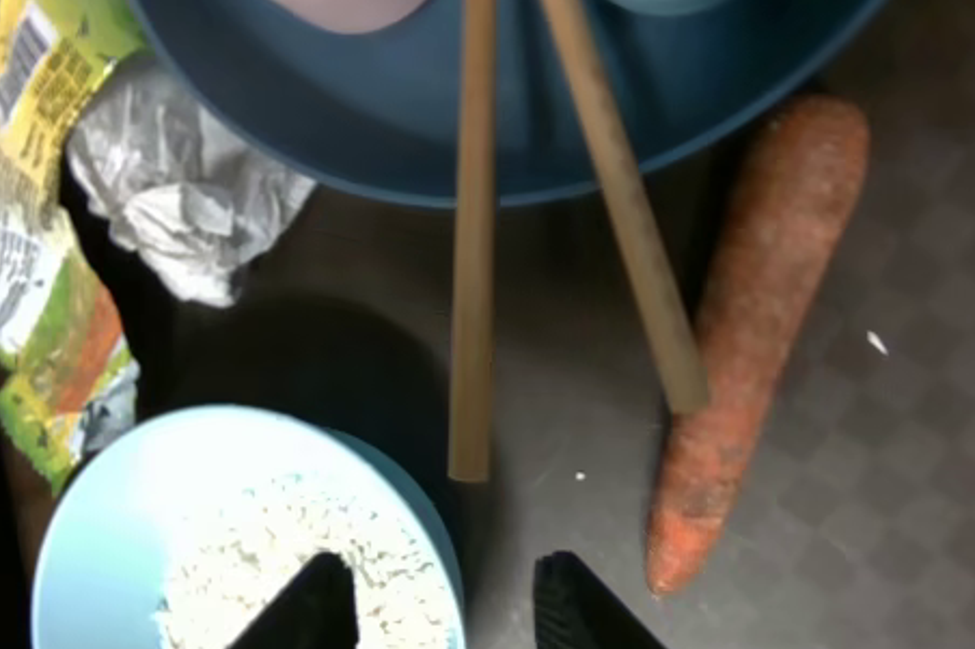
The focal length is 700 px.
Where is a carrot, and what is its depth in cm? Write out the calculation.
Position in the image: (799, 190)
Endpoints: (647, 564), (834, 98)
Size in pixels = sqrt((834 - 647)^2 + (564 - 98)^2) = 502 px
True size: about 12.0 cm
Depth = focal length * true size / size in pixels = 700 * 12.0 / 502 = 16.7 cm
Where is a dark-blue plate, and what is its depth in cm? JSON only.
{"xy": [341, 102], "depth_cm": 20.3}
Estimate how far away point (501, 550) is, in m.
0.201
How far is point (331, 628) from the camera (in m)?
0.089
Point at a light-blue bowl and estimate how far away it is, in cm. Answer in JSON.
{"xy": [203, 451], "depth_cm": 19.7}
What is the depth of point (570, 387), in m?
0.195
